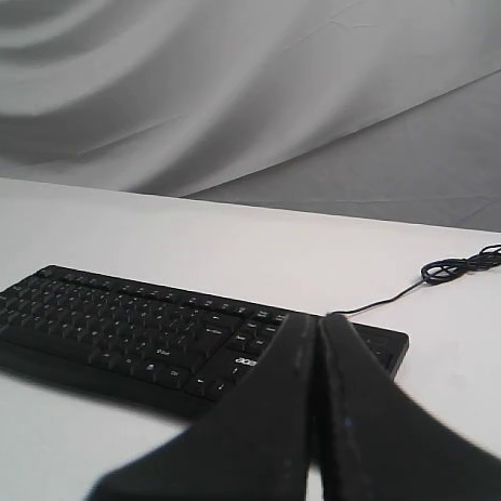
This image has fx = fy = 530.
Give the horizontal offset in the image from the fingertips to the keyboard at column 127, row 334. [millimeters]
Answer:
Lining my fingers up with the keyboard at column 127, row 334 takes a sideways move of 161 mm to the left.
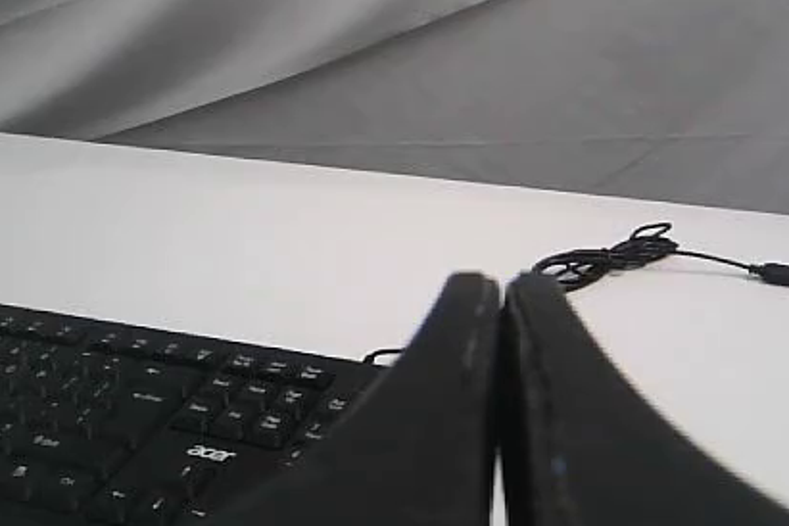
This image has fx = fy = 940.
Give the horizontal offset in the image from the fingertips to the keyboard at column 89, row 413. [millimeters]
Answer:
Lining my fingers up with the keyboard at column 89, row 413 takes a sideways move of 183 mm to the left.
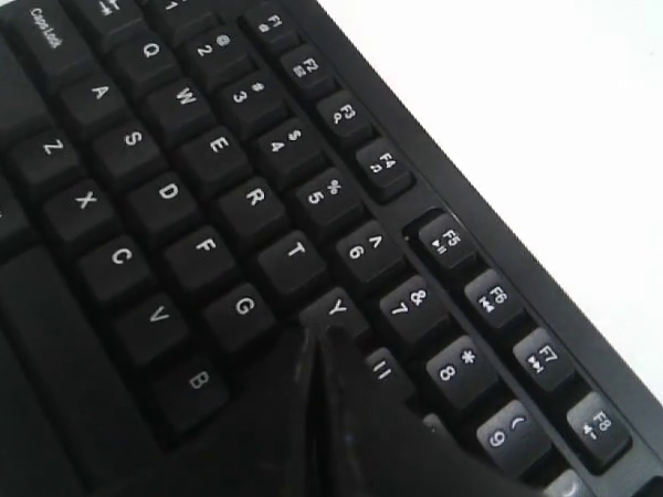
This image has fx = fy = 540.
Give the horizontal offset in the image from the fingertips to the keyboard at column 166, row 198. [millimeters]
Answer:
Lining my fingers up with the keyboard at column 166, row 198 takes a sideways move of 39 mm to the left.
